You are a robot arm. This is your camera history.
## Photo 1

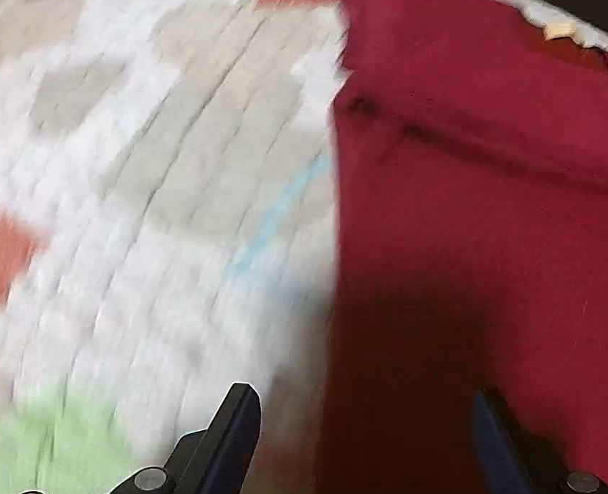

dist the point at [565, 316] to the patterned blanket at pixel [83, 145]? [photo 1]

249 mm.

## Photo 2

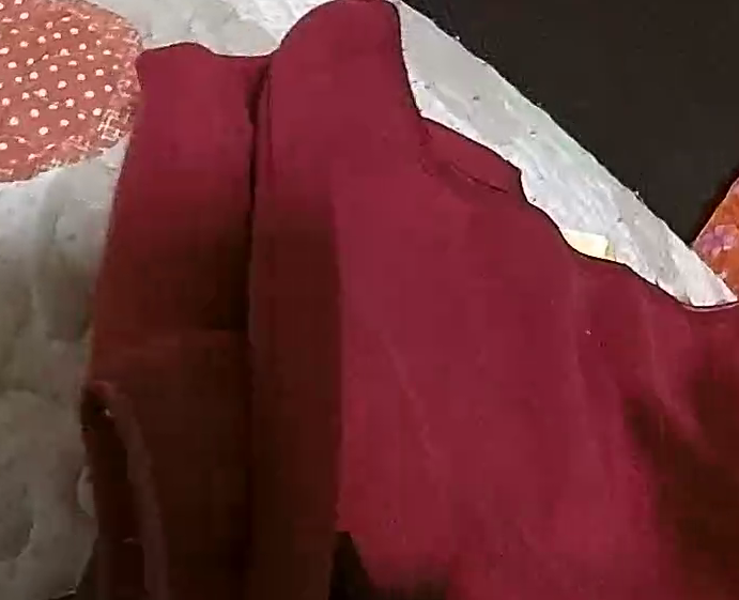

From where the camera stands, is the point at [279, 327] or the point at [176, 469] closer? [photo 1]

The point at [176, 469].

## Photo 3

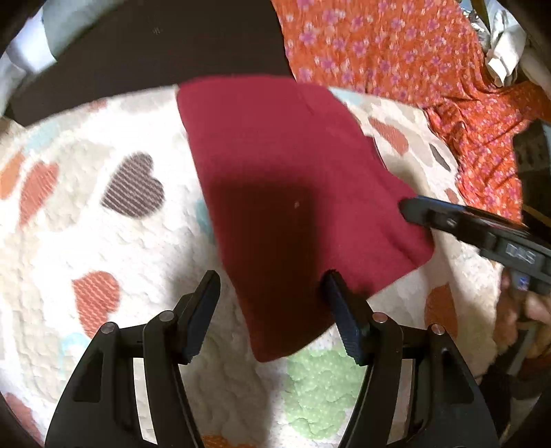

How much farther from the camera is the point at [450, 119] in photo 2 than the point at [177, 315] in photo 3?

185 mm.

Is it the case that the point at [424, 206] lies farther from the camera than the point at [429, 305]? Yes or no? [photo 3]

No.

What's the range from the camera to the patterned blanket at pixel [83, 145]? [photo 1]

207 mm.

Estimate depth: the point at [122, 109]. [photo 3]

217 mm.

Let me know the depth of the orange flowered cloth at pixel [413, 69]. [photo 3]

321 mm.

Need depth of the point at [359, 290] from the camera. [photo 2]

149 mm.

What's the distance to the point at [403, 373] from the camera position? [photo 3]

147 mm.

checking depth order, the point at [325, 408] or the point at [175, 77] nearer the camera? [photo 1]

The point at [325, 408].

